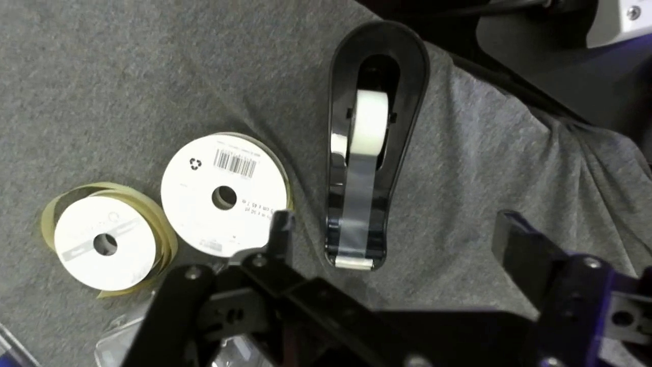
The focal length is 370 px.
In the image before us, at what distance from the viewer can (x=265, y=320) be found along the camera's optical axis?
0.12 metres

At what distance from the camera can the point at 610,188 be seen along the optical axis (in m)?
0.31

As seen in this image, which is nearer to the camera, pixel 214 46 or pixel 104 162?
pixel 214 46

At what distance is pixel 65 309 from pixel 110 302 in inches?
1.68

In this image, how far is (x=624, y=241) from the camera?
1.062 ft

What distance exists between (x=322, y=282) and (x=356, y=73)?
183mm

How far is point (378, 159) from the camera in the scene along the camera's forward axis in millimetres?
268

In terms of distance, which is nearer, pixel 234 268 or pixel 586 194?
pixel 234 268

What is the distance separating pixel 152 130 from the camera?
308 mm

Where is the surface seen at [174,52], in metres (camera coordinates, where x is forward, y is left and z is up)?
(0.294, 0.121, 0.104)

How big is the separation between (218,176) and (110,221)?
0.320 ft

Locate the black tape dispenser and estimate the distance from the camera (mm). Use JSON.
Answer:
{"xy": [400, 137], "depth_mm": 259}

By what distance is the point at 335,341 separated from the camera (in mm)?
79

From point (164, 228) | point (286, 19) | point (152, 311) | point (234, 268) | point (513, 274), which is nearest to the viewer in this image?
point (152, 311)

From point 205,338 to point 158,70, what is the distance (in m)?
0.26

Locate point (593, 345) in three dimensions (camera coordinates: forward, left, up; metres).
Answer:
(0.075, -0.053, -0.032)

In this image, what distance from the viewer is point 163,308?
0.305 feet

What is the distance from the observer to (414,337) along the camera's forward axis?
80mm
